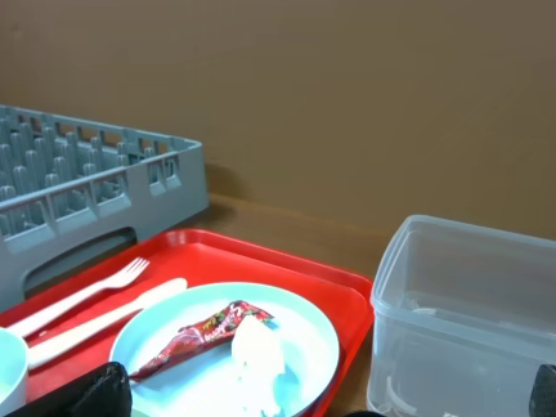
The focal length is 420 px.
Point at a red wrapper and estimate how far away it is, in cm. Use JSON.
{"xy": [203, 335], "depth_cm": 36.8}
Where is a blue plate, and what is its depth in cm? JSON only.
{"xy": [189, 394], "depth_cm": 31.9}
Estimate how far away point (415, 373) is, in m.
0.29
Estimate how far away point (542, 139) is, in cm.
52.0
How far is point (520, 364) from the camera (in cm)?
25.9
